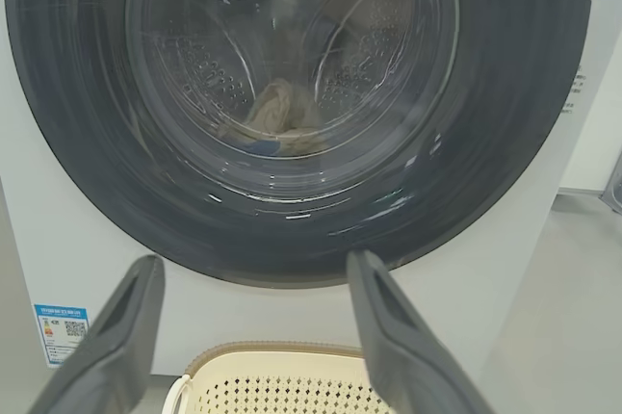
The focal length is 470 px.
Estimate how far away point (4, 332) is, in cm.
65.8
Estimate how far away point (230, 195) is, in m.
0.45
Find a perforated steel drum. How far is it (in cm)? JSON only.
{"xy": [218, 68], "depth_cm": 43.2}
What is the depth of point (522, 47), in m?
0.36
